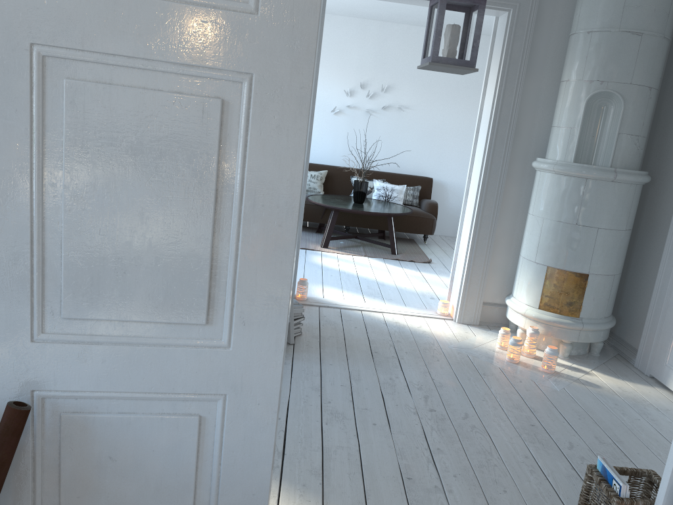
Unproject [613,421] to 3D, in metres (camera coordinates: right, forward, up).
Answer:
(1.54, 3.23, -0.88)

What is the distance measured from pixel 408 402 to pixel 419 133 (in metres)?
5.73

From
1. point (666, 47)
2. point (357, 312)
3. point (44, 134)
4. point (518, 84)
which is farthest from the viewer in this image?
point (357, 312)

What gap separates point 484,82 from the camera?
176 inches

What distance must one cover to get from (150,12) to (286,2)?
27cm

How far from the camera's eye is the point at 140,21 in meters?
1.13

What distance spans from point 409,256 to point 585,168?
3.20 metres

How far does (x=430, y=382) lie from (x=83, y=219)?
260cm

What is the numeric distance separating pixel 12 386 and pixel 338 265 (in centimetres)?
479

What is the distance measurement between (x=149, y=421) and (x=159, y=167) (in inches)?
22.9

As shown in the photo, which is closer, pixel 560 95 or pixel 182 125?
pixel 182 125

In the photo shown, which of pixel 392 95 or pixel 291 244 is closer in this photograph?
pixel 291 244

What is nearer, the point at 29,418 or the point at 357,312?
the point at 29,418

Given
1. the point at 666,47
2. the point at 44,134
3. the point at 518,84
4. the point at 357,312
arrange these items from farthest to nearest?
the point at 357,312
the point at 518,84
the point at 666,47
the point at 44,134

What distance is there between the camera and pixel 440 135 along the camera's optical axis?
8.22 m

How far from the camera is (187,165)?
3.98 ft

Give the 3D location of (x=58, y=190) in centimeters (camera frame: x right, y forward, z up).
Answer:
(-56, 118, 15)

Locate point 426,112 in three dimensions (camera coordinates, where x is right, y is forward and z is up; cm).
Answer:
(125, 814, 211)

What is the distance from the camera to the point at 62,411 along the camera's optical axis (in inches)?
51.2

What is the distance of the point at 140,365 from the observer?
4.27ft

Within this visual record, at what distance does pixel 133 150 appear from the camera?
1.18m

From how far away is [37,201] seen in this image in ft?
3.86

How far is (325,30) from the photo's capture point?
7.84m
